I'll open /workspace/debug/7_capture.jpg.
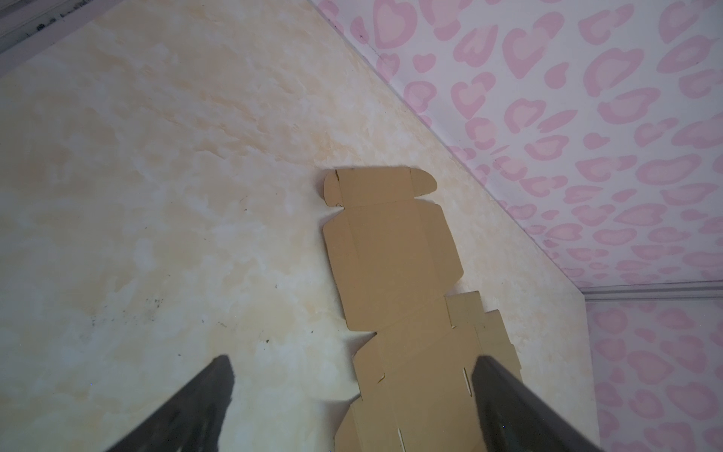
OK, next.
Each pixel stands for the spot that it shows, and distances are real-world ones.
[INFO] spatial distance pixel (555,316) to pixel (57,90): 891 mm.
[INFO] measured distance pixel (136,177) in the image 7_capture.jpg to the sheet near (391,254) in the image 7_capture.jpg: 290 mm.
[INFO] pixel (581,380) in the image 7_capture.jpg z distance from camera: 615 mm.
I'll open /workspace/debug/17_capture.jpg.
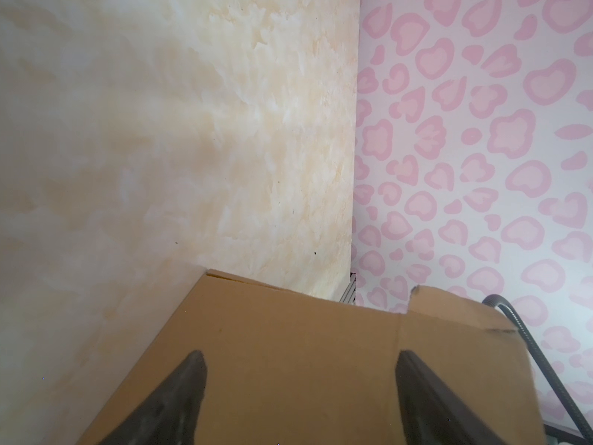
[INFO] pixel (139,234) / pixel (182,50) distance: 118 mm.
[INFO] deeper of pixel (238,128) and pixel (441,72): Pixel (441,72).
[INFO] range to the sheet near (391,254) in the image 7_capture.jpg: 360 mm.
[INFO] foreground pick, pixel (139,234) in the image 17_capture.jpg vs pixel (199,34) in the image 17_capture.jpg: Pixel (139,234) in the image 17_capture.jpg.
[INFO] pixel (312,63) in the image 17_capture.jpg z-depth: 344 mm.
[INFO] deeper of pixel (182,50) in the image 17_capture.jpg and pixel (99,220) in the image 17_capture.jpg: Pixel (182,50) in the image 17_capture.jpg.
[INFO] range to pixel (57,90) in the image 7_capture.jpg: 201 mm.
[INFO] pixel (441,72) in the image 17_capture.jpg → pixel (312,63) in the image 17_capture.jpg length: 355 mm.
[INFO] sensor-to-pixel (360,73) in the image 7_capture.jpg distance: 415 mm.
